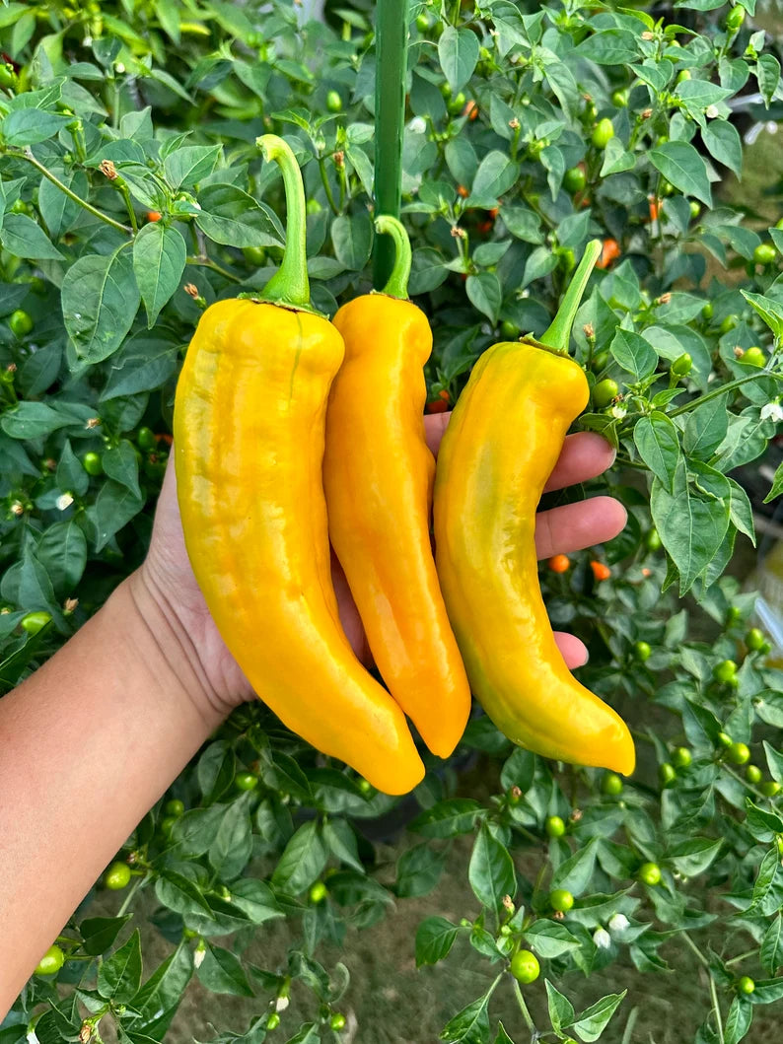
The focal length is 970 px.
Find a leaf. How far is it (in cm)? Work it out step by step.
Position in the image: (688, 526)
Endpoints: (677, 463), (699, 573)
Size in pixels = √((699 - 677)² + (573 - 463)²) = 112 px
True size ≈ 3.9 cm
Distance = focal length · true size / size in pixels = 970 · 3.9 / 112 = 33.8 cm
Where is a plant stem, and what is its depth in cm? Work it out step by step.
Position in the image: (296, 230)
Endpoints: (281, 138), (294, 307)
Size in pixels = √((294 - 281)² + (307 - 138)²) = 169 px
True size ≈ 6.1 cm
Distance = focal length · true size / size in pixels = 970 · 6.1 / 169 = 35.0 cm
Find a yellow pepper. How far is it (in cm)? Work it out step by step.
Position in the image: (278, 512)
Endpoints: (262, 141), (324, 752)
Size in pixels = √((324 - 262)² + (752 - 141)²) = 614 px
True size ≈ 22.2 cm
Distance = focal length · true size / size in pixels = 970 · 22.2 / 614 = 35.1 cm
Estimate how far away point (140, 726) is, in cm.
41.0
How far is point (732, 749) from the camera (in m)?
0.403
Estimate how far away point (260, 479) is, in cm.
34.4
